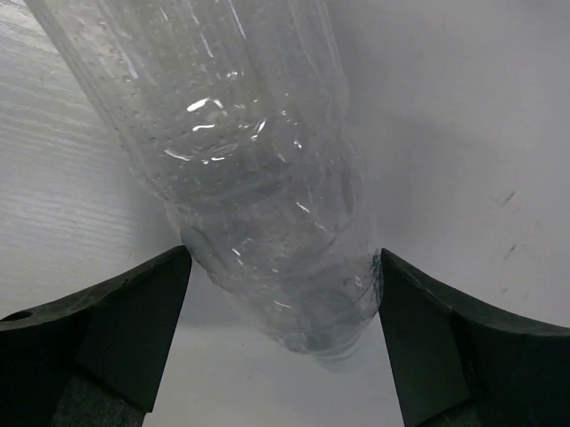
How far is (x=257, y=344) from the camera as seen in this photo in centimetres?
18.3

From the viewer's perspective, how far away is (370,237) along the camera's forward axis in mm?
168

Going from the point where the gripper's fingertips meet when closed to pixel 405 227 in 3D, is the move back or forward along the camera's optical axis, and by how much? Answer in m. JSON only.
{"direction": "forward", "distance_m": 0.023}

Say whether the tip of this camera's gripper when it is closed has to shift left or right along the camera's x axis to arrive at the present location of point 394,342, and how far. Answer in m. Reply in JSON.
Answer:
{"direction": "right", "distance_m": 0.040}

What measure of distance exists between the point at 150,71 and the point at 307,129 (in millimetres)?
57

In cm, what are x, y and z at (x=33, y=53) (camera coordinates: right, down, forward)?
(-8.2, -4.9, 10.9)

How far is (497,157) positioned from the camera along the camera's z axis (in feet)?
0.545

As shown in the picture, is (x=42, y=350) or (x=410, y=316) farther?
(x=410, y=316)

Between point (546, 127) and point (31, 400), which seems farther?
point (546, 127)

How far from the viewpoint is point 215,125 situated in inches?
4.83

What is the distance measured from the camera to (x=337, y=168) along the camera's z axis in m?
0.144

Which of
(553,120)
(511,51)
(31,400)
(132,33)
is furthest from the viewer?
(553,120)

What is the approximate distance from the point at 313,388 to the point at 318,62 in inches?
7.09

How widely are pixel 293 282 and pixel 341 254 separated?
2.4cm

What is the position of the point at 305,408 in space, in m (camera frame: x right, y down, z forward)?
(0.008, 0.123, 0.215)

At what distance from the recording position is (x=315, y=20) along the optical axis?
0.121 metres

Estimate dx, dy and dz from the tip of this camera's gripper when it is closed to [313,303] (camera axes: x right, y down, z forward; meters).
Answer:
(0.015, 0.022, 0.007)

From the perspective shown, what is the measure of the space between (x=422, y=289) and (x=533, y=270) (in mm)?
157

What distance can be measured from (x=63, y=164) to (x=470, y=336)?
137 millimetres

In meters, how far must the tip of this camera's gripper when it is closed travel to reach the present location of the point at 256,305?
0.027

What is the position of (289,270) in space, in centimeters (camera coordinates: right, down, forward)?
(-0.1, 2.5, 14.6)

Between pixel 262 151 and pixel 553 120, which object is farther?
pixel 553 120

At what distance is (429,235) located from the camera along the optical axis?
0.583 ft

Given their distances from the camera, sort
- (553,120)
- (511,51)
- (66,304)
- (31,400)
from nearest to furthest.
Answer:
(31,400), (66,304), (511,51), (553,120)

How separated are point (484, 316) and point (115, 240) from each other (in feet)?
0.432

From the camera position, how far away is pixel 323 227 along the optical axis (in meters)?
0.147

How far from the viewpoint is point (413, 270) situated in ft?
0.375
